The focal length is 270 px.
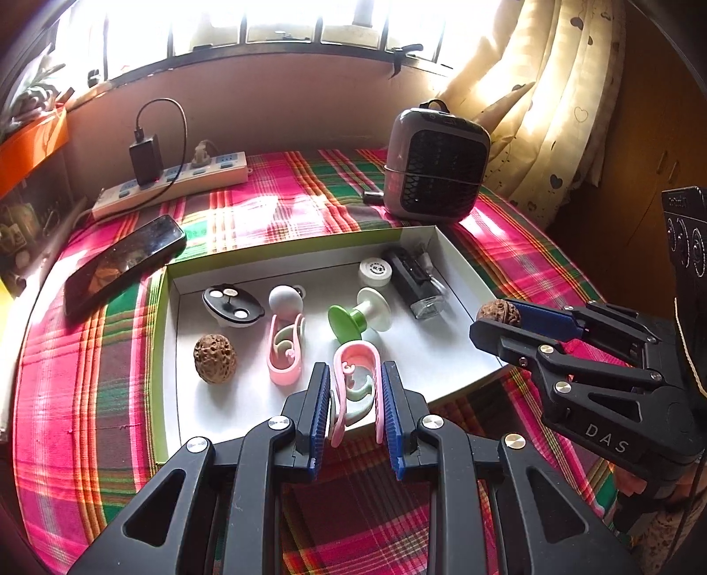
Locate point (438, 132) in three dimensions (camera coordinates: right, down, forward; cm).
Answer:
(8.6, -16.9, 22.9)

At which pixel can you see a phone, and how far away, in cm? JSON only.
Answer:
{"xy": [124, 266], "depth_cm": 19.7}

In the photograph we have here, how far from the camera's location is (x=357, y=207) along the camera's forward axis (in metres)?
0.317

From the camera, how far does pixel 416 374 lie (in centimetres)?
18.2

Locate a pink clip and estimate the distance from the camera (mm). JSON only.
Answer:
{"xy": [354, 376], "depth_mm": 121}

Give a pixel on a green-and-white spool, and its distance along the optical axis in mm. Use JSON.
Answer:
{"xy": [360, 316], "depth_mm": 176}

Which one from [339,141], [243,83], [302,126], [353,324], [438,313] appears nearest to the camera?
[353,324]

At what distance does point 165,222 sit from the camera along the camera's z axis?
0.804ft

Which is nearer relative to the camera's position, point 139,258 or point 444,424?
point 444,424

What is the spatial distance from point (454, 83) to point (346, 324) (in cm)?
55.6

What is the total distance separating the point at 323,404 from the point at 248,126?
1.686ft

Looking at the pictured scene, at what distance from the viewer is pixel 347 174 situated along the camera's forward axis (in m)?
0.389

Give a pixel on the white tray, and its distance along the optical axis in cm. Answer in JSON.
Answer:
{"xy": [442, 354], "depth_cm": 19.4}

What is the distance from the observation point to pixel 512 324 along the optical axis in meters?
0.137

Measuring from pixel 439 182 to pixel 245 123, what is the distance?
1.246 feet

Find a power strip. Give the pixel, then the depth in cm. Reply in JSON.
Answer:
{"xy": [177, 184], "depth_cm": 29.0}

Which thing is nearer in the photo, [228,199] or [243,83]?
[228,199]

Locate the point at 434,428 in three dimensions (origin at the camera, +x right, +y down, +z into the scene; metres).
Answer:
(0.025, 0.039, 0.074)

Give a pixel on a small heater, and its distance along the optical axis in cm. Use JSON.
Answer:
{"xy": [435, 166], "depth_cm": 25.4}

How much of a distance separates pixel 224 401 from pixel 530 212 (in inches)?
39.68

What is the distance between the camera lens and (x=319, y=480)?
0.425ft

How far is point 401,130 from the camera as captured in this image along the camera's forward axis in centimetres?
23.5

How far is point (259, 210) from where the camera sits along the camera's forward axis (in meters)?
0.290
